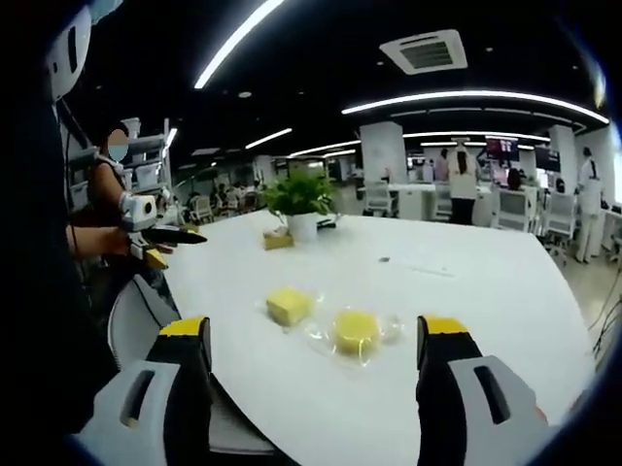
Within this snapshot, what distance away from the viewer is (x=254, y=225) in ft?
4.734

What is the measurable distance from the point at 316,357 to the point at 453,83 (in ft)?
14.010

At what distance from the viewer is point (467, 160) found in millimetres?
1916

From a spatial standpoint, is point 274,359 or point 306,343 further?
point 306,343

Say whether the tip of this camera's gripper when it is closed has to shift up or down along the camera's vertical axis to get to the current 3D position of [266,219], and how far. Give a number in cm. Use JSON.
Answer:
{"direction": "up", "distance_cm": 13.3}

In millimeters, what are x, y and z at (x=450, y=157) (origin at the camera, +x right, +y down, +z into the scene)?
(1769, -924, 2091)

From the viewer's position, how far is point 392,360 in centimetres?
27.1

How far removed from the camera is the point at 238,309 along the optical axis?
468 mm

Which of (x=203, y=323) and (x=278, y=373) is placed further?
(x=278, y=373)

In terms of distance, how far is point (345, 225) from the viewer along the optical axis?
3.794 ft

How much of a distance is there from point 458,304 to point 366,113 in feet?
17.697

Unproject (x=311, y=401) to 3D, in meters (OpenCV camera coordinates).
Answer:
(-0.002, 0.246, 0.217)

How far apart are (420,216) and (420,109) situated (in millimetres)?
3162

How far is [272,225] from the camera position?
4.500 ft

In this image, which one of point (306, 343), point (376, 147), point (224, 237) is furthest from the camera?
point (376, 147)

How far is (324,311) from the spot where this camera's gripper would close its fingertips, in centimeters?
34.0

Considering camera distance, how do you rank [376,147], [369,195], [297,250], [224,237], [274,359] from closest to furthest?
[274,359]
[297,250]
[224,237]
[369,195]
[376,147]

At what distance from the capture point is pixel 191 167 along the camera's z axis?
16.847 ft

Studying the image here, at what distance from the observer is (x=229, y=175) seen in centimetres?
544.1

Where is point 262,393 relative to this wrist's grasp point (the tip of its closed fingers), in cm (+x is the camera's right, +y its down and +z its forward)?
(-8.7, 19.6, 10.5)

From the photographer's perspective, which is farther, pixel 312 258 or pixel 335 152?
pixel 335 152

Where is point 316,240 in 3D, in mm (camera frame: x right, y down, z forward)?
(17, 50, 952)

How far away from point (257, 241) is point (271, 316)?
0.664m

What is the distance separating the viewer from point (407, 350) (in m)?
0.282

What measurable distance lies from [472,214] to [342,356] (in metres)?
2.895

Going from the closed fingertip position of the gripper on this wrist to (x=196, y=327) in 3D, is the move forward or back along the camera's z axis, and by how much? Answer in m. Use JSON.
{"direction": "back", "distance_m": 0.041}

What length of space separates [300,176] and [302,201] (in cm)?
11.4
